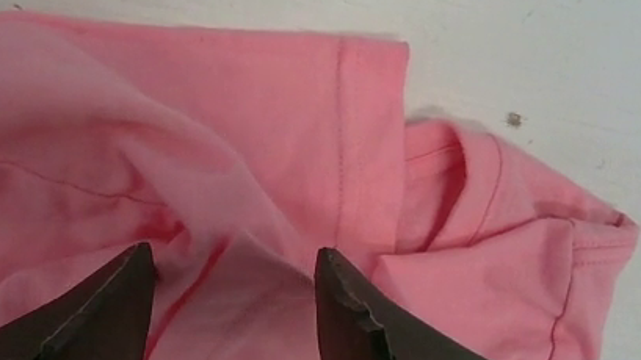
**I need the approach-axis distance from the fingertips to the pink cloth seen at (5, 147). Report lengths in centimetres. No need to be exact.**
3 centimetres

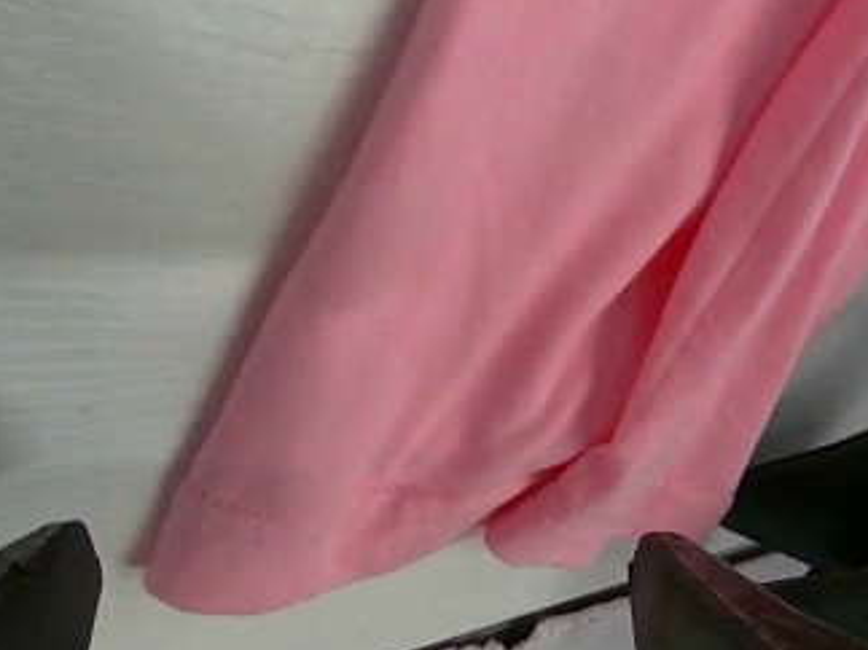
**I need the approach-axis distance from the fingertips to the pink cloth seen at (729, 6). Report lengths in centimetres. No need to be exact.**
9 centimetres

